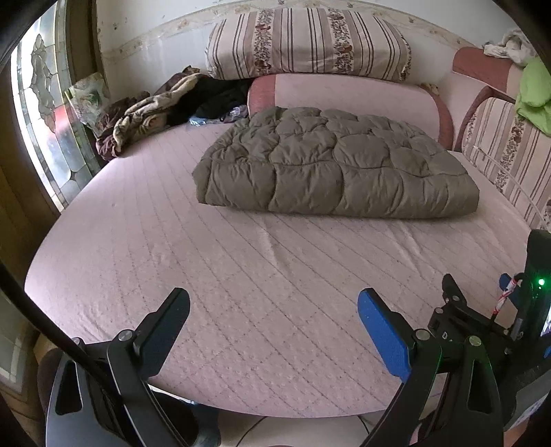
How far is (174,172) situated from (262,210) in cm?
30.2

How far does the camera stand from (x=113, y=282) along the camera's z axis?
0.821 feet

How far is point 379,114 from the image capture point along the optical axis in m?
0.592

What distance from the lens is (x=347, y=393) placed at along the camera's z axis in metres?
0.155

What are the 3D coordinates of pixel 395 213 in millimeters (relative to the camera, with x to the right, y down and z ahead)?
(192, -27, 299)

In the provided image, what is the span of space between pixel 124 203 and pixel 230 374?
434 millimetres

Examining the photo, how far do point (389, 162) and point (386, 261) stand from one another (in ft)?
0.513

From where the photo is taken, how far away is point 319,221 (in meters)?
0.335

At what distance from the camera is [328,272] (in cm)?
26.1

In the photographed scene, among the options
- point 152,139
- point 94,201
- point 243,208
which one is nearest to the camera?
point 243,208

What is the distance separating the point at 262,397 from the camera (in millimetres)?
162

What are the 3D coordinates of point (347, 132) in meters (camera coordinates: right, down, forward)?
(0.133, -0.177, 0.340)

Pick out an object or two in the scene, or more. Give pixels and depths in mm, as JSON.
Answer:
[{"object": "pink bolster", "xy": [344, 91], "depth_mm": 585}, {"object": "pink quilted bed", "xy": [214, 275], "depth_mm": 264}]

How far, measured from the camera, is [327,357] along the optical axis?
0.185m

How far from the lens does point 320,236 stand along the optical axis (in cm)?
31.0

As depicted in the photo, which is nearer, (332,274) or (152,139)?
(332,274)

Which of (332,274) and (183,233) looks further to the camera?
(183,233)

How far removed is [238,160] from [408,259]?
0.298 meters
